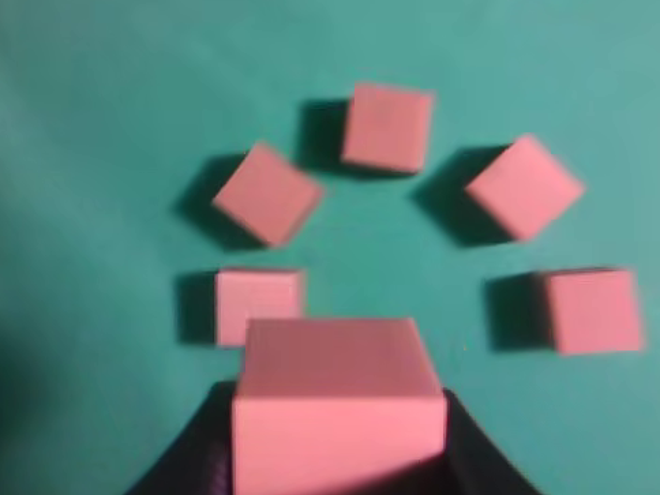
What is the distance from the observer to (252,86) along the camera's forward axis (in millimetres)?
279

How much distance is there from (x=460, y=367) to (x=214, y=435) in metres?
0.188

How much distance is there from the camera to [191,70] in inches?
11.09

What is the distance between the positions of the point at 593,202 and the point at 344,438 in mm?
209

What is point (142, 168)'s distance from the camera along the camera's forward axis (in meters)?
0.282

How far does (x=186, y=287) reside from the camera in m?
0.280

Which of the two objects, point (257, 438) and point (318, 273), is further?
point (318, 273)

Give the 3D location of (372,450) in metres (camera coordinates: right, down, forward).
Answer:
(0.006, 0.027, 0.090)

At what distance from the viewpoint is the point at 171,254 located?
0.919 feet

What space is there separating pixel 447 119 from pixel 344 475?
204 millimetres

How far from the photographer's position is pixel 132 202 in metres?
0.282

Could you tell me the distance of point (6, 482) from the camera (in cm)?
28.4

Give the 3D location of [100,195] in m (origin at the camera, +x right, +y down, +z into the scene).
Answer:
(-0.097, -0.022, 0.284)

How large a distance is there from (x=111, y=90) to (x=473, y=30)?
0.153 m

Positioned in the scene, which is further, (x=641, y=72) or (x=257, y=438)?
(x=641, y=72)

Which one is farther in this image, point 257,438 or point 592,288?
point 592,288

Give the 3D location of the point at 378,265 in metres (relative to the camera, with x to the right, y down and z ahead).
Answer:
(0.020, 0.007, 0.273)

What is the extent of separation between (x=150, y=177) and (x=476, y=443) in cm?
21.7

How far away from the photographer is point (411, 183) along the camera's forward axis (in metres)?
0.272

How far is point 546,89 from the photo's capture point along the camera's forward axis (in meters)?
0.268

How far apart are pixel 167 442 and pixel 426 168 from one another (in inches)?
6.11
